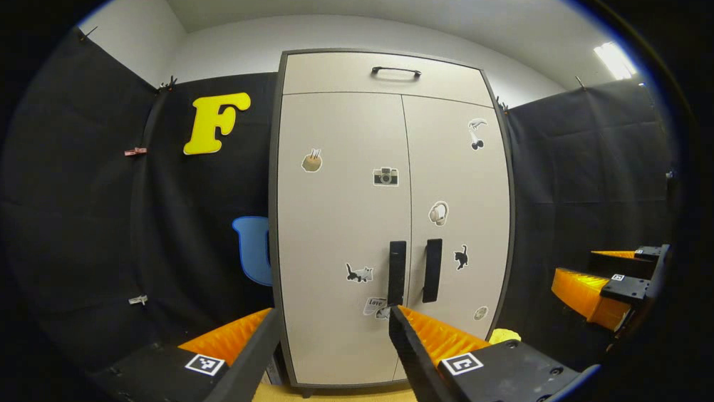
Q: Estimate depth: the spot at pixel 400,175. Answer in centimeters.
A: About 42.8 centimeters.
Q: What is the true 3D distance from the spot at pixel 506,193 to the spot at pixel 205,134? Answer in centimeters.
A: It's about 102.2 centimeters.
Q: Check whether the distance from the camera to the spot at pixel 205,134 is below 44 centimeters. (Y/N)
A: N
